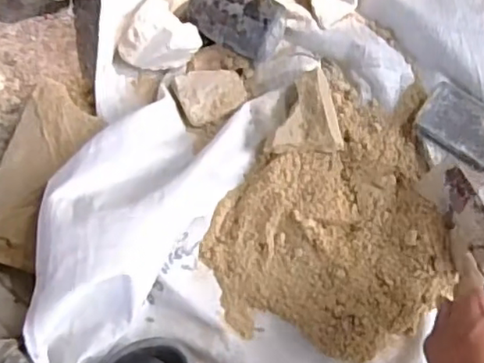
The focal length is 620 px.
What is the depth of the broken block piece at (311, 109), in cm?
66.0
